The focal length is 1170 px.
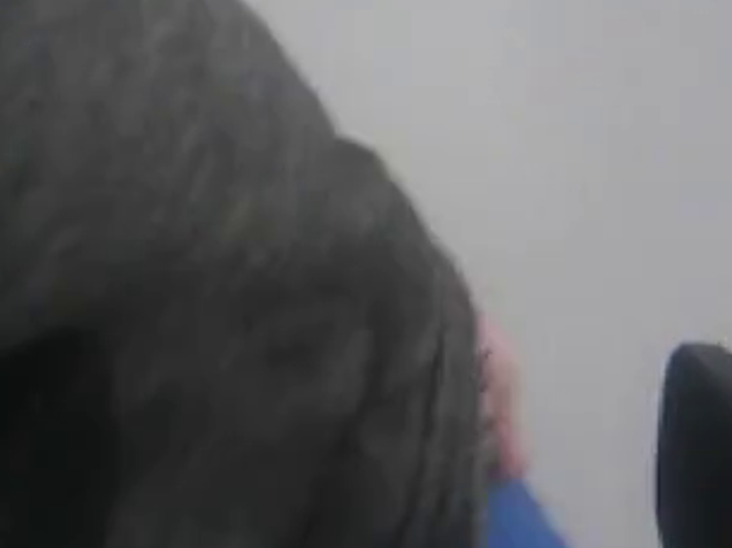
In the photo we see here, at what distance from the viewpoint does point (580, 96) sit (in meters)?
0.588

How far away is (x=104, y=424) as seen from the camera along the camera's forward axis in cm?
11.6

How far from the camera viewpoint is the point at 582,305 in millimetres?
607

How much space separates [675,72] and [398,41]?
149mm

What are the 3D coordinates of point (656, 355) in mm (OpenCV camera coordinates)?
(152, 42, 621)

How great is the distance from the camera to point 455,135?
579 millimetres

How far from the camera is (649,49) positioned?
59.3cm

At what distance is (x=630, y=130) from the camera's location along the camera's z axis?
59.7cm

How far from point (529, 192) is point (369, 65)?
4.11 inches

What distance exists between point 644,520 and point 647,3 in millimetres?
271

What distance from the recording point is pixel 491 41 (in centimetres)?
57.4

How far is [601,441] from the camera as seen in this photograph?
2.039 feet

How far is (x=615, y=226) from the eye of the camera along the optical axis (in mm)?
604

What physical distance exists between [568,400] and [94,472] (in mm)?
518

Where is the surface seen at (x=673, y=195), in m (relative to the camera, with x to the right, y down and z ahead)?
(0.160, -0.041, 0.608)

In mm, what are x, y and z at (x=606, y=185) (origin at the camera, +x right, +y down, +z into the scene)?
(123, -45, 599)
